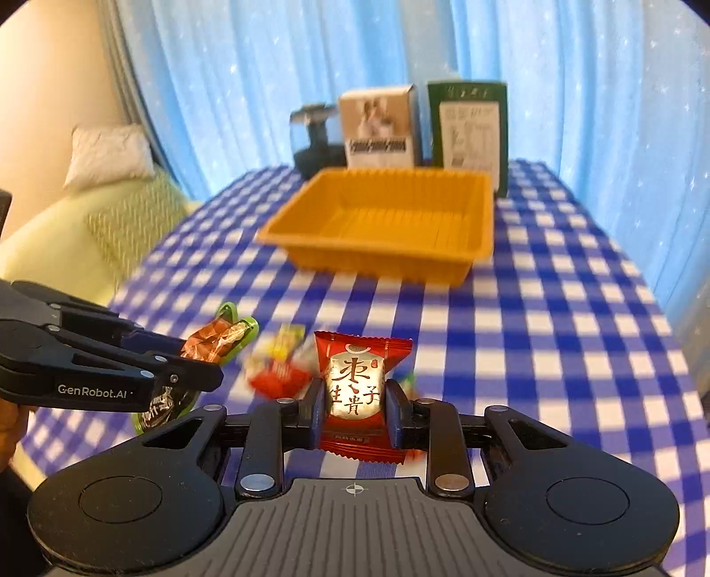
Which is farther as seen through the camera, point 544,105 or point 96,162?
point 96,162

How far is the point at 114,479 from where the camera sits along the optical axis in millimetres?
48

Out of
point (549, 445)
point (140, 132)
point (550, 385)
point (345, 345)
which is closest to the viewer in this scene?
point (549, 445)

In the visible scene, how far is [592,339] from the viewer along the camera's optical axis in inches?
10.82

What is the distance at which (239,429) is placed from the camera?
0.083m

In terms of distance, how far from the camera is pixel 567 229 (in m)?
0.413

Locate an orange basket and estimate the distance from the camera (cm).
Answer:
(381, 266), 37.4 cm

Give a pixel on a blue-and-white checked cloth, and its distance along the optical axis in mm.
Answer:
(554, 310), 314 mm

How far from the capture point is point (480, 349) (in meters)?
0.297

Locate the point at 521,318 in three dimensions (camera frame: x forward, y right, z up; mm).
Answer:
(315, 176, -12)

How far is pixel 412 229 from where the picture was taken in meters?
0.468

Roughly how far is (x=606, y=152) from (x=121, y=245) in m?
1.616

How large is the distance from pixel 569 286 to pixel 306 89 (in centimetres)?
89.7

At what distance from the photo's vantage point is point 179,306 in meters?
0.426

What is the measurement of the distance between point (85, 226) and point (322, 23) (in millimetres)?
1160

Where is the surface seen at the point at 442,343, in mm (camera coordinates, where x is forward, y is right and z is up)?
(312, 86, -35)

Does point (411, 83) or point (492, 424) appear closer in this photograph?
point (492, 424)

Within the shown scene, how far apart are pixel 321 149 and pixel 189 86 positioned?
2.856ft

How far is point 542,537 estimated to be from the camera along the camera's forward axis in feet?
0.124
